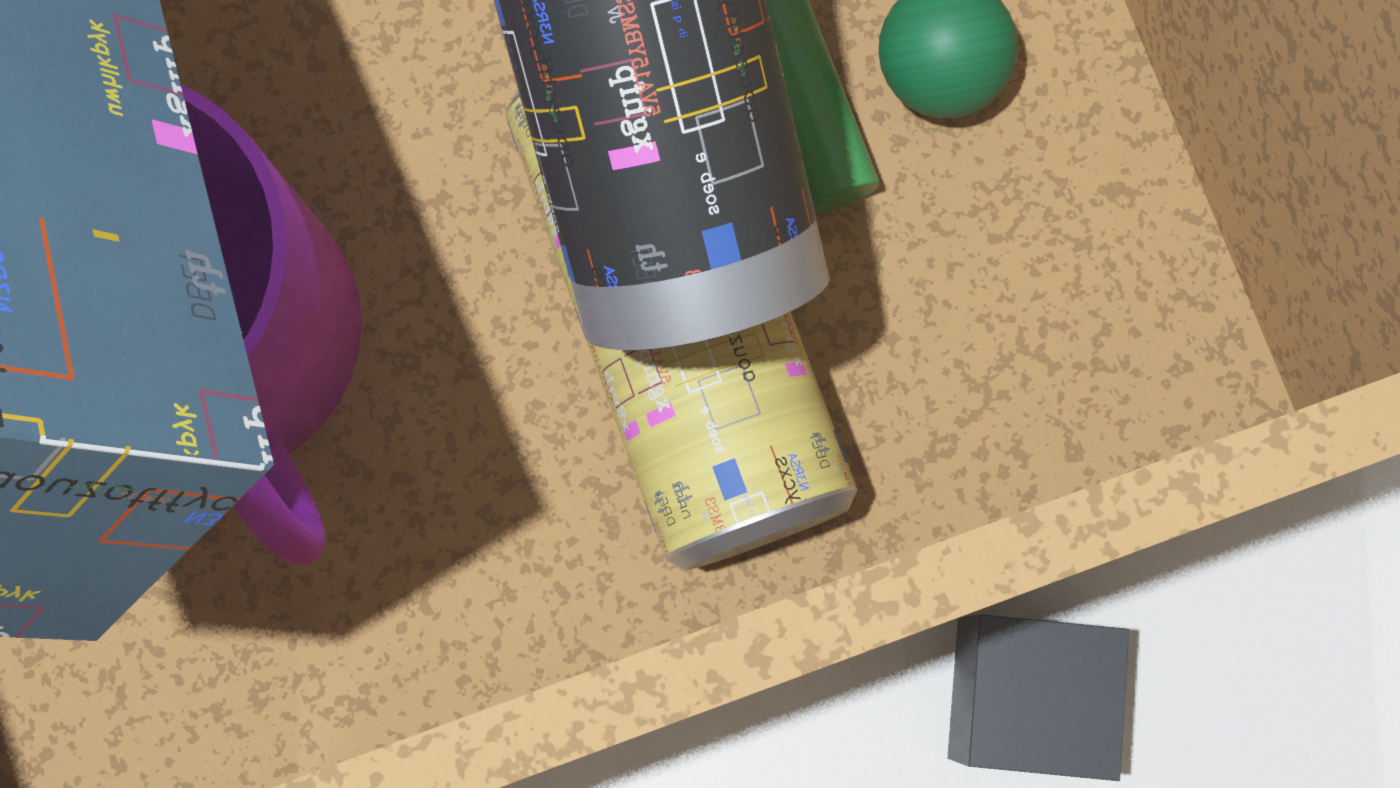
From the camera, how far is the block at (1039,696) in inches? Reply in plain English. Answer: Around 18.1 in.
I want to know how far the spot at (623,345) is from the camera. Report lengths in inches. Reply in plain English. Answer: 16.0 in, roughly.
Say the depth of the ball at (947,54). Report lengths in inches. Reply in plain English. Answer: That's 19.0 in.
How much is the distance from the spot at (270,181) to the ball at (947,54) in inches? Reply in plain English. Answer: Best guess: 7.1 in.
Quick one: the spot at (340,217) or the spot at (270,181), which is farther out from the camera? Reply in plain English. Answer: The more distant is the spot at (340,217).
